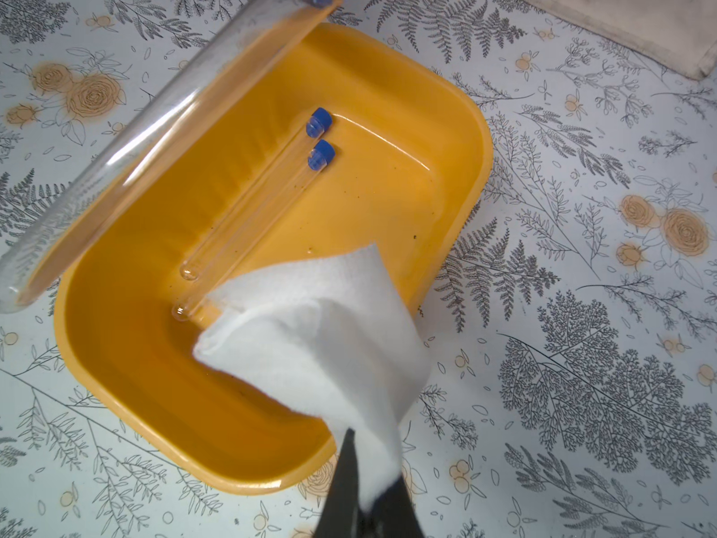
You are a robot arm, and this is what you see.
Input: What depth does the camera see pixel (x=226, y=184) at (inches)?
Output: Somewhere near 8.6 in.
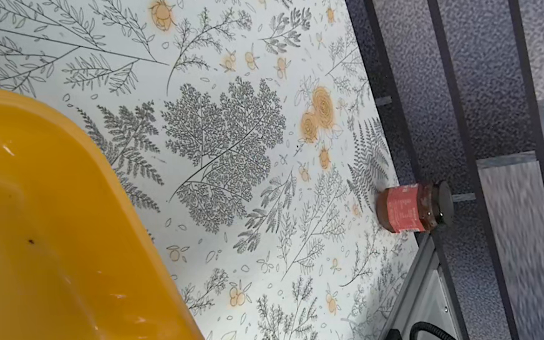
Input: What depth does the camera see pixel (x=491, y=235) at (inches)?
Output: Somewhere near 24.8 in.
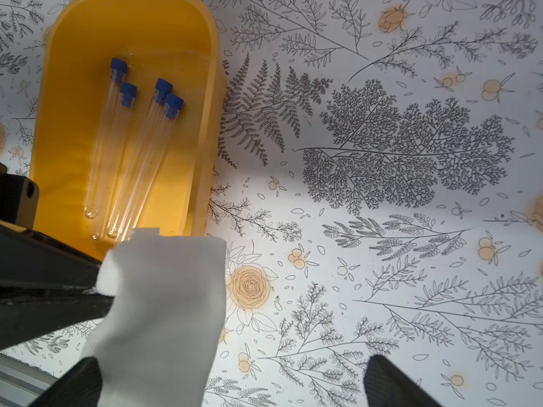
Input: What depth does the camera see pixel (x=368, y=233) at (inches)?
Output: Somewhere near 9.9 in.
